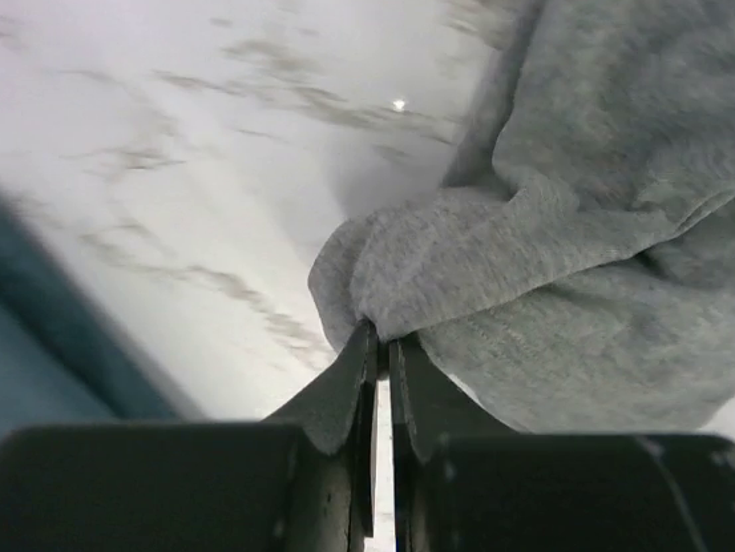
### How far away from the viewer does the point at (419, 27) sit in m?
0.169m

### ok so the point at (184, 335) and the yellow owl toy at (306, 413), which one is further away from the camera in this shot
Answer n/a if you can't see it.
n/a

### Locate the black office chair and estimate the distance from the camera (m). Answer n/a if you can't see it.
n/a

